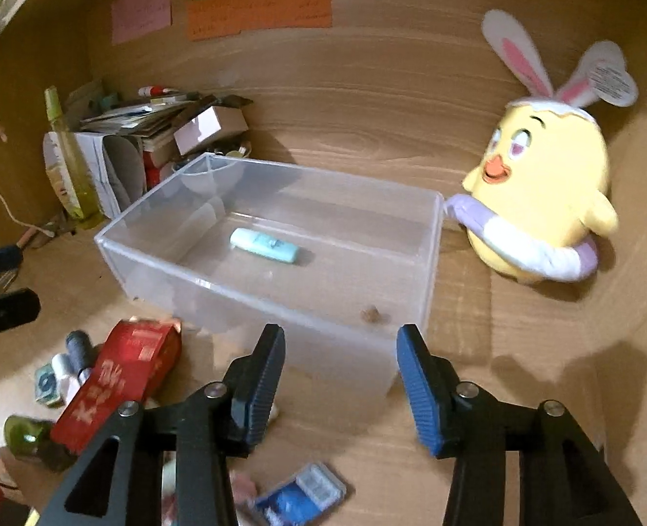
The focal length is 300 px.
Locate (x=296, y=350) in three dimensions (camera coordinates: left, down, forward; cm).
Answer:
(1.7, 5.4, 18.3)

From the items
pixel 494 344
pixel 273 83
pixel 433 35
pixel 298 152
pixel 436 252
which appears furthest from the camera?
pixel 298 152

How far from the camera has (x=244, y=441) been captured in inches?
2.46

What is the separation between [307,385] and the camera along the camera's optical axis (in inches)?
7.81

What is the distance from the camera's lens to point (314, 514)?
0.406 feet

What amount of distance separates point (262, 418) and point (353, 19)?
1.196ft

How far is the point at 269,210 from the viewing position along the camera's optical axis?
32.4 cm

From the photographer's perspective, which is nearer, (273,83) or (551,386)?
(551,386)

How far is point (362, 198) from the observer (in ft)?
0.890

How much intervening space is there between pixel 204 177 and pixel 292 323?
23.1cm

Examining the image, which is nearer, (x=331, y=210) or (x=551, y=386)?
(x=551, y=386)

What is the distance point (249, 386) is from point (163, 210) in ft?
0.817

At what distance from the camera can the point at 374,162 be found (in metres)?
0.369

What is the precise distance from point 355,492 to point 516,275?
22.2 cm

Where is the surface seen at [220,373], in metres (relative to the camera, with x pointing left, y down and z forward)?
(0.077, 0.081, 0.204)

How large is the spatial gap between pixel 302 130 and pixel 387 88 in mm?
124

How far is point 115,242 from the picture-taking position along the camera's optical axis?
0.198m

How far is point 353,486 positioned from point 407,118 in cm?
36.0

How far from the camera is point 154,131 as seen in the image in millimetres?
304

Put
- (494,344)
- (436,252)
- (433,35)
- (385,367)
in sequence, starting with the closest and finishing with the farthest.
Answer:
(385,367) < (436,252) < (494,344) < (433,35)

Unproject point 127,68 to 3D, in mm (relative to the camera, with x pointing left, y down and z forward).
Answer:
(334, -321, 345)

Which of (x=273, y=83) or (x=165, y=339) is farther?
(x=273, y=83)

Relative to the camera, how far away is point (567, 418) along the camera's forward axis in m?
0.050
